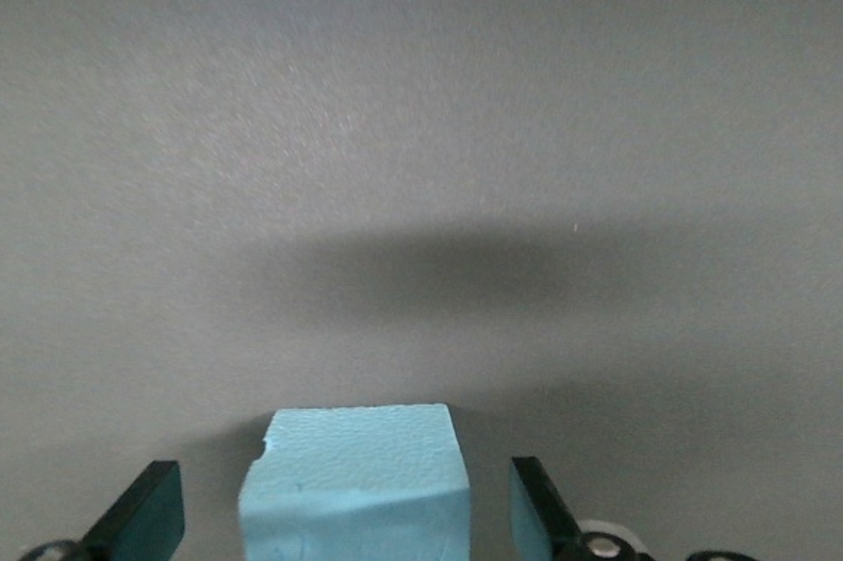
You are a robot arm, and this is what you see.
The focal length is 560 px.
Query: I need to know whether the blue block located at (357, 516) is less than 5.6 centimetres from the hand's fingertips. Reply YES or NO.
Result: YES
